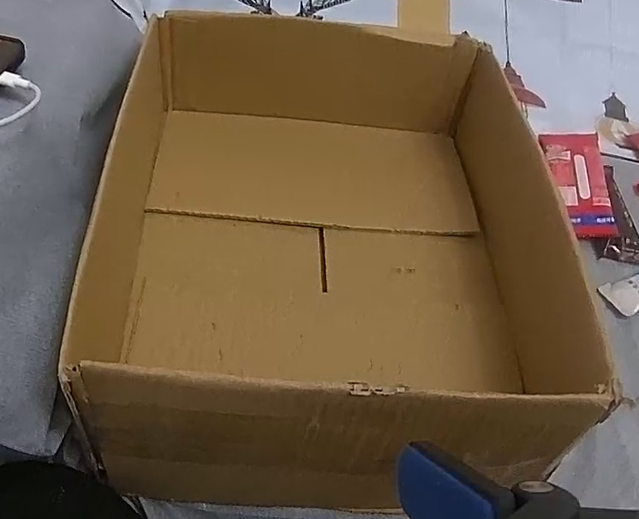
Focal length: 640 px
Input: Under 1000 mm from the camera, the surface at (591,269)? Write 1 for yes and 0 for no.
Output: 1
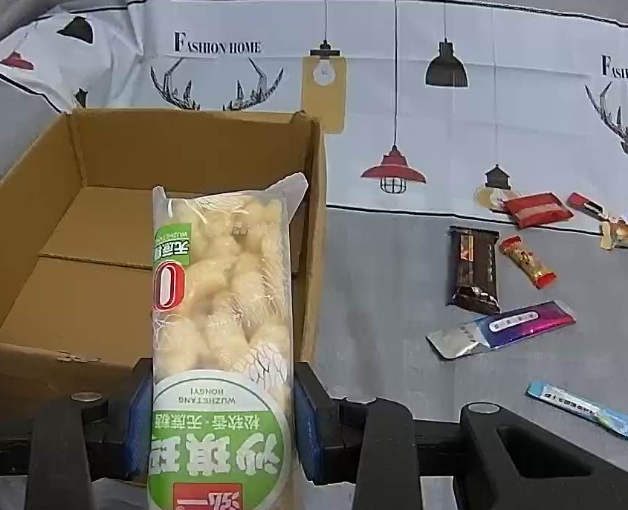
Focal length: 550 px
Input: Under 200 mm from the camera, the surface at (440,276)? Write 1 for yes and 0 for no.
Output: 0
